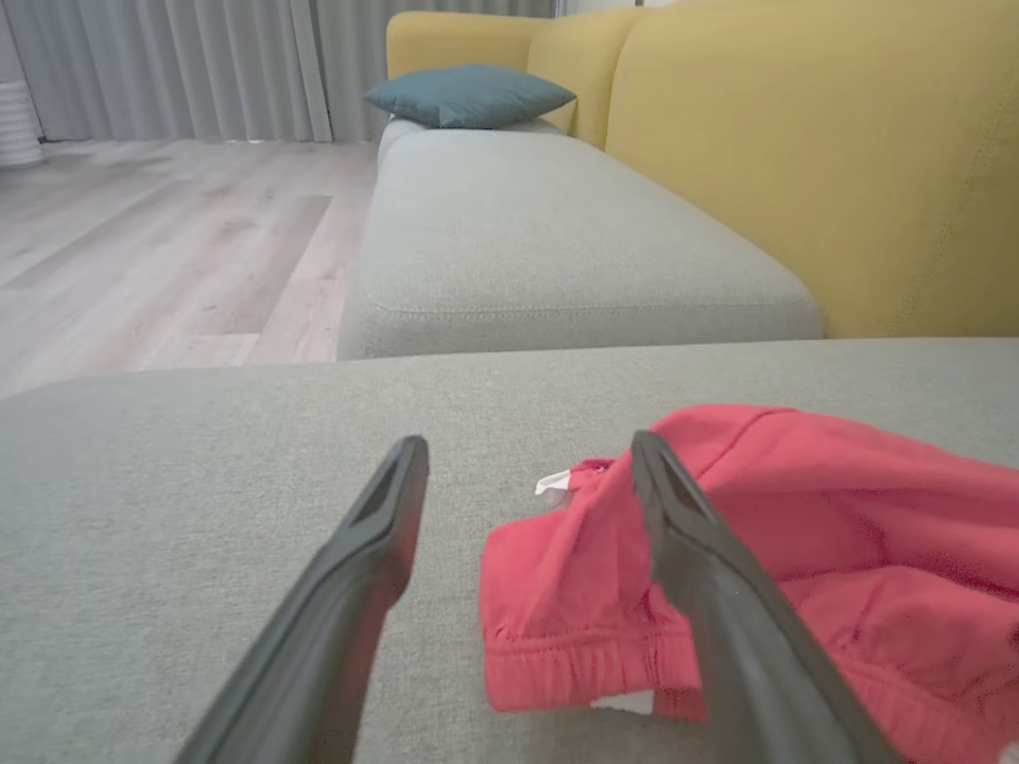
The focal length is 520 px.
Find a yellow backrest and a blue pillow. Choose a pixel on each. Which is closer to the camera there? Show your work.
Yellow backrest: pixel (935, 144), depth ~ 51.0 cm
Blue pillow: pixel (478, 97), depth ~ 144.7 cm
Depths: 51.0 < 144.7
Answer: yellow backrest
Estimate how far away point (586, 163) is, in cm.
108.1
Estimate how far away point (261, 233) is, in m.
1.708
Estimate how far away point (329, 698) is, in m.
0.060
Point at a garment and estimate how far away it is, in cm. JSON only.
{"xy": [997, 595], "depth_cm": 12.3}
